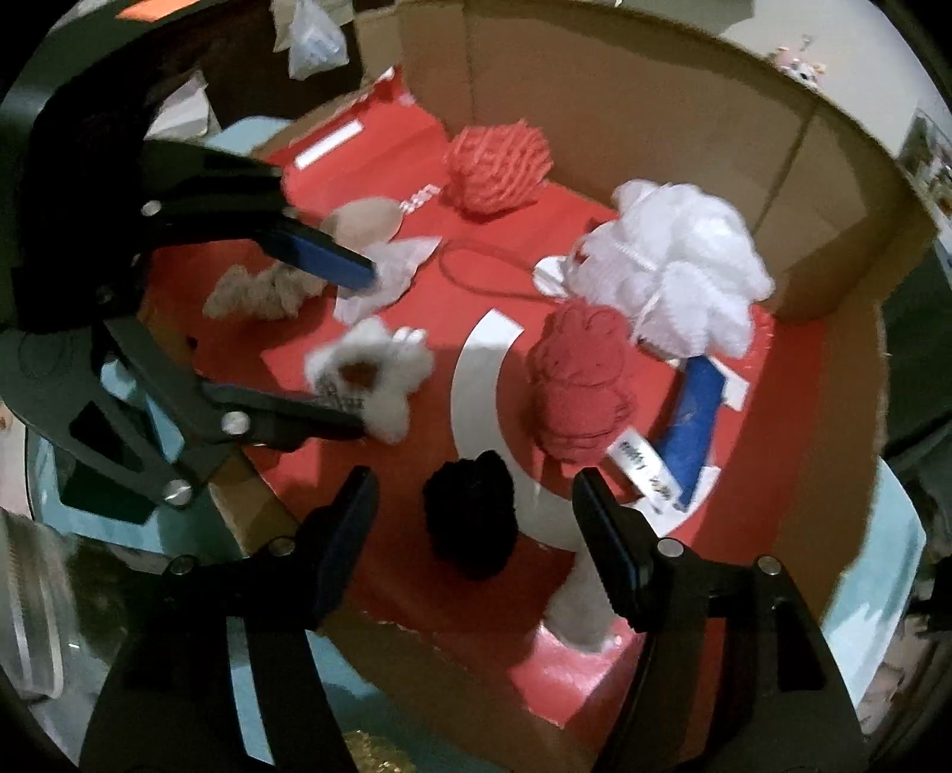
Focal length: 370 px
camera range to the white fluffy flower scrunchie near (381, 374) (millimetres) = 148
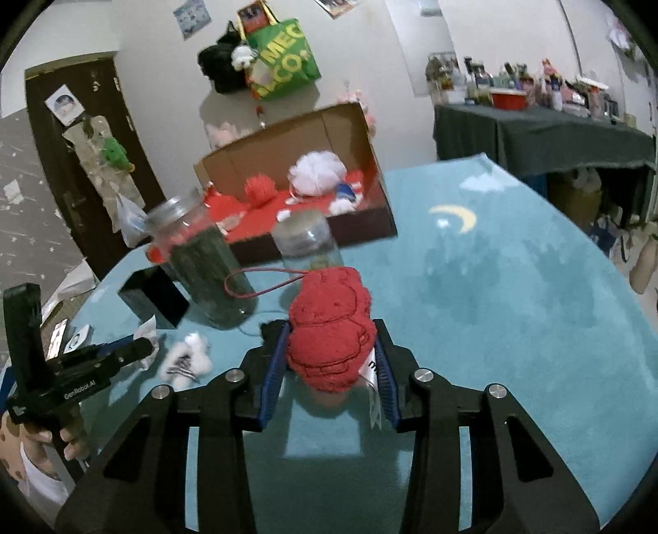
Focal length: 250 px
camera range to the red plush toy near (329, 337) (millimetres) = 97
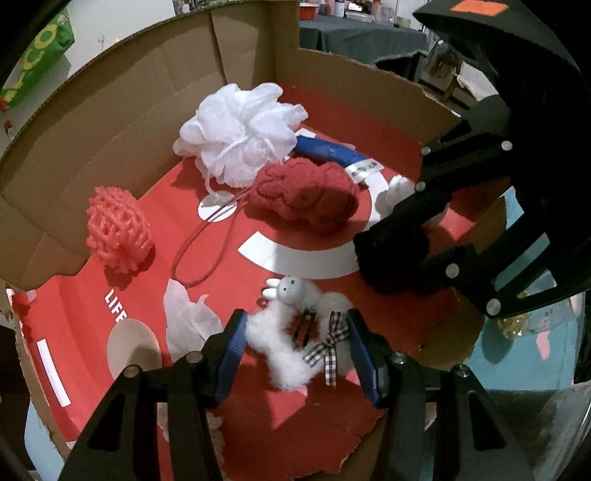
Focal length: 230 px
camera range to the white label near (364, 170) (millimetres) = 143
